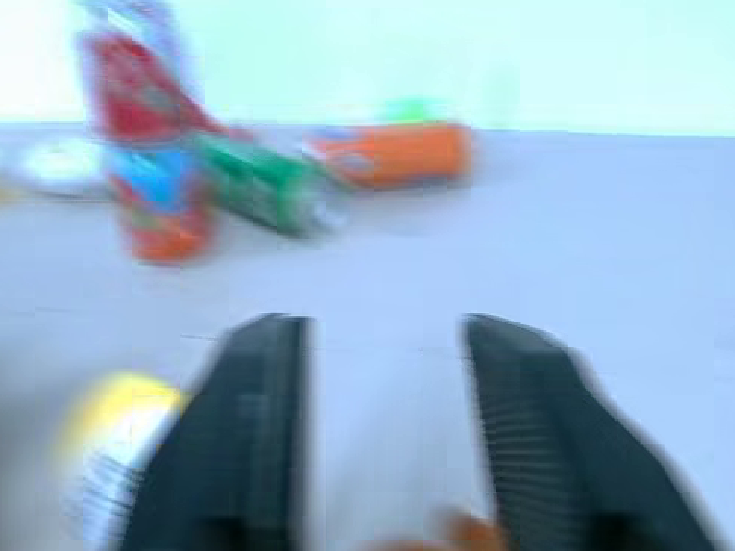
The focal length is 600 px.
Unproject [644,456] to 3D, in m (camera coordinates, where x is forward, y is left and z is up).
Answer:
(0.067, -0.030, -0.020)

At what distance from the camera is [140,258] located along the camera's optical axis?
394 mm

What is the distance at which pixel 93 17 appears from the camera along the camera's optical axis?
12.91 inches

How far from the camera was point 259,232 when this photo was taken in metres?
0.420

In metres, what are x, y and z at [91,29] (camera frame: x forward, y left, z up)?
(0.324, 0.156, 0.140)

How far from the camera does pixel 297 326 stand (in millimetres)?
84

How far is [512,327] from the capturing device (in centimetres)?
9.2

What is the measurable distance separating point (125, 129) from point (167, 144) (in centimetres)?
2.7

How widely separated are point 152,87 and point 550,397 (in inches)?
13.24

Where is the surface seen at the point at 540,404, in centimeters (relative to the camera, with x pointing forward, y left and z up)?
(7.1, -2.0, -1.5)

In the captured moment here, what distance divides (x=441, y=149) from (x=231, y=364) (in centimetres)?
43.0

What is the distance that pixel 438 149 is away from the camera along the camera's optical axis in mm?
482

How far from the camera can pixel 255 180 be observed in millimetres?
427

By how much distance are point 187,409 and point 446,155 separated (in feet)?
1.435

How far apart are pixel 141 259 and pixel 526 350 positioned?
35.9 cm

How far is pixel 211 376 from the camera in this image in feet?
0.239

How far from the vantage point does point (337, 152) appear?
1.526ft

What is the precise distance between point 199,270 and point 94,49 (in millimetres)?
145
